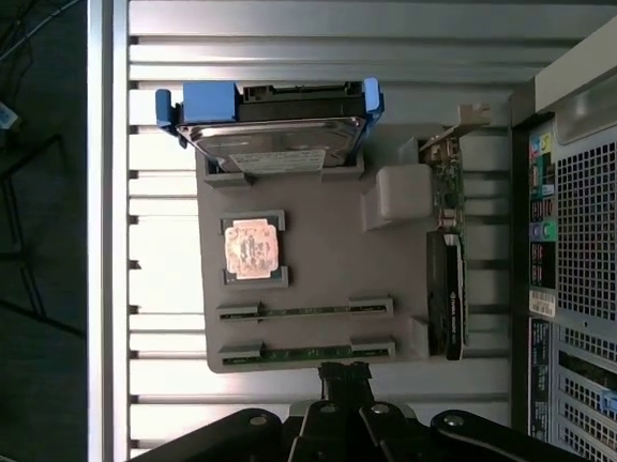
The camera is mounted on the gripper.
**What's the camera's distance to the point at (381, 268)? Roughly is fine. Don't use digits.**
thirty-six centimetres

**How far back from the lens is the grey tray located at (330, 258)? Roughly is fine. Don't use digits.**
thirty-six centimetres

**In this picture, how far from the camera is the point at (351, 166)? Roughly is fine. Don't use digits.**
thirty-three centimetres

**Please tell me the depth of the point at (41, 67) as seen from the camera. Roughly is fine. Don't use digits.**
one hundred twenty-two centimetres

